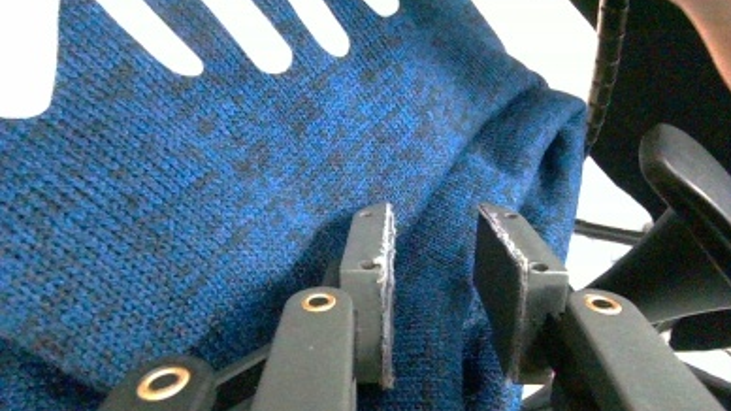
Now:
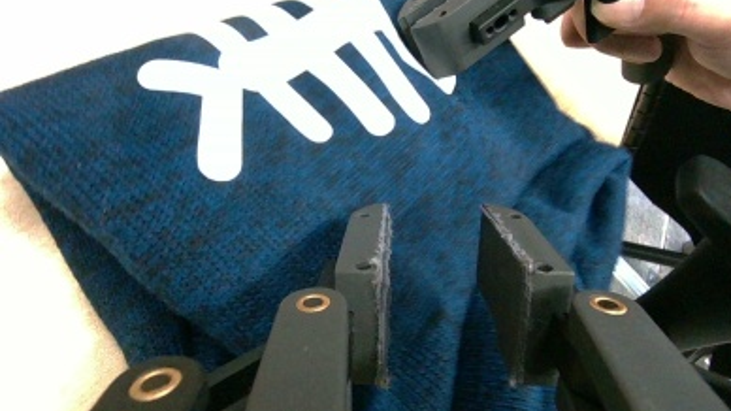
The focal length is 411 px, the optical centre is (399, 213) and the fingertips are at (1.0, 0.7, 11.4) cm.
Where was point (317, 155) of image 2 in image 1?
[180, 94]
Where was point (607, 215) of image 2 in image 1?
[561, 170]
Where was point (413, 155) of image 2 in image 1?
[319, 101]
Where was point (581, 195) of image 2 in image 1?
[530, 151]
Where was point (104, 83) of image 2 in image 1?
out of view
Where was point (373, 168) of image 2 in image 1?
[265, 116]
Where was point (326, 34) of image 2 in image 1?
out of view
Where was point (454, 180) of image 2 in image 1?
[373, 136]
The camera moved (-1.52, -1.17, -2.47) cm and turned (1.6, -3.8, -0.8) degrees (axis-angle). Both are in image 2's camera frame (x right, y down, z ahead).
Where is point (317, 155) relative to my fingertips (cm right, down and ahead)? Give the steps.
Same point in image 1: (180, 94)
Lens distortion: small
With the camera's turn undone = (180, 94) rotated by (-1.6, 3.8, 0.8) degrees = (217, 107)
Parallax in x = 217 - 317 = -100 px
Pixels from centre = 217 - 399 = -182 px
Depth = (focal length × move right - pixels from centre × move ahead) / parallax = (411 × (-1.52) - (-182) × (-2.47)) / (-100) = (-624.72 - 449.54) / (-100) = -1074.26 / (-100) = 10.7 cm
Right of the camera = (x - centre x) × depth / focal length = (317 - 399) × 10.7 / 411 = -2.1 cm
Down from the camera = (y - centre y) × depth / focal length = (155 - 213) × 10.7 / 411 = -1.5 cm
Offset = (right, down, depth) - fingertips = (-2.1, -1.5, 10.7) - (1.0, 0.7, 11.4) = (-3.1, -2.2, -0.7) cm
Would the fingertips close on that exact spot? no
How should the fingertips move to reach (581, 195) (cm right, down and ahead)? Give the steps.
Same point in image 1: (530, 151)
Lens distortion: small
With the camera's turn undone = (530, 151) rotated by (-1.6, 3.8, 0.8) degrees = (561, 163)
Parallax in y = 163 - 195 = -32 px
Pixels from centre = 163 - 213 = -50 px
Depth = (focal length × move down - pixels from centre × move ahead) / parallax = (411 × (-1.17) - (-50) × (-2.47)) / (-32) = (-480.87 - 123.5) / (-32) = -604.37 / (-32) = 18.9 cm
Right of the camera = (x - centre x) × depth / focal length = (581 - 399) × 18.9 / 411 = 8.4 cm
Down from the camera = (y - centre y) × depth / focal length = (195 - 213) × 18.9 / 411 = -0.8 cm
Offset = (right, down, depth) - fingertips = (8.4, -0.8, 18.9) - (1.0, 0.7, 11.4) = (7.4, -1.5, 7.5) cm
Would the fingertips close on that exact spot? no
